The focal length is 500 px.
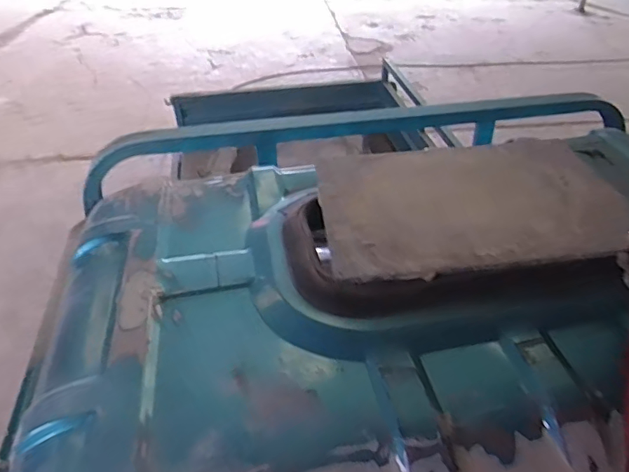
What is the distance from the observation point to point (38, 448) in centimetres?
51.6

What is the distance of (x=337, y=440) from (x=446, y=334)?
0.173 meters

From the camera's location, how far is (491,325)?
58.8 centimetres

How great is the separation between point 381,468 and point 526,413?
0.536 ft

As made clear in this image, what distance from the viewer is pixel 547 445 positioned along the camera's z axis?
0.495 meters

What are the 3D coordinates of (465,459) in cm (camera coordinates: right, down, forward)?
(14.9, 21.9, 49.0)

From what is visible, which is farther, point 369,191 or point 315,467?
point 369,191

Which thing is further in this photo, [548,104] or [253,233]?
[548,104]

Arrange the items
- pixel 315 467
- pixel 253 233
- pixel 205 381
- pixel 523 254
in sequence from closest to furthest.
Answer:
pixel 315 467 → pixel 205 381 → pixel 523 254 → pixel 253 233

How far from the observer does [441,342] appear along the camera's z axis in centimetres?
56.9

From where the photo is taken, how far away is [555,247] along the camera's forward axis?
626mm

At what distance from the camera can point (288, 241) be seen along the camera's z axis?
70.8cm

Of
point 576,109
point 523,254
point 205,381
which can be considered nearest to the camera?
point 205,381

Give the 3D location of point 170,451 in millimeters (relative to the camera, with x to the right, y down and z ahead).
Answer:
(-135, 202, 490)

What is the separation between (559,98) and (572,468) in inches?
36.94

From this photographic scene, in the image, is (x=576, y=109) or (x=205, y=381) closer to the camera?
(x=205, y=381)

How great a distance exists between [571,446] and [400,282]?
0.802 ft

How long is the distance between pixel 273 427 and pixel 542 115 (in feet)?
3.319

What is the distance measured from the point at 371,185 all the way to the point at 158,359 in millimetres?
415

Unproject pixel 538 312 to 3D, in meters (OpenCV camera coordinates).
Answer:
(0.270, 0.092, 0.589)

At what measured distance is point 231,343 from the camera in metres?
0.595

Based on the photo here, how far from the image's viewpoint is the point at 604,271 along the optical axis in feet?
2.032

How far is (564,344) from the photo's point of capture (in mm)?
574
